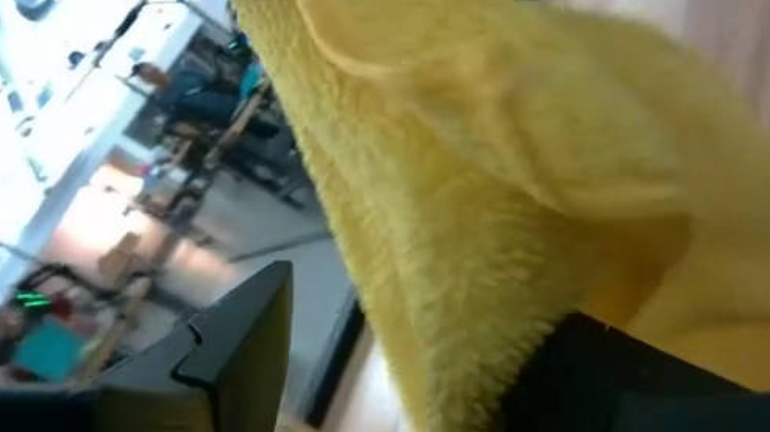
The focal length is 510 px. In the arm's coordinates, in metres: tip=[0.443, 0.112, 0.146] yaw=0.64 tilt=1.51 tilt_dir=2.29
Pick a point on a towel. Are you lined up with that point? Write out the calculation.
Towel: pixel (464, 195)
Going straight down, the gripper lands: below the picture
Gap right in the picture ≈ 0.030 m
Gap up in the picture ≈ -0.017 m (measured in the arm's xy plane; from this camera angle, the point appears above the landing spot)
Picture right, in the arm's axes = (cos(yaw), sin(yaw)) = (cos(0.64), sin(0.64)) = (0.802, 0.597)
Picture up, in the arm's axes = (-sin(yaw), cos(yaw)) = (-0.597, 0.802)
Move = gap right · picture right + gap up · picture up = 0.030 · (0.802, 0.597) + (-0.017) · (-0.597, 0.802) = (0.034, 0.004) m
Target = tip + move = (0.443, 0.112) + (0.034, 0.004) = (0.477, 0.116) m
Distance to move = √(0.034² + 0.004²) = 0.034 m
Lined up (within 0.02 m)? 0.034 ≥ 0.02, so no
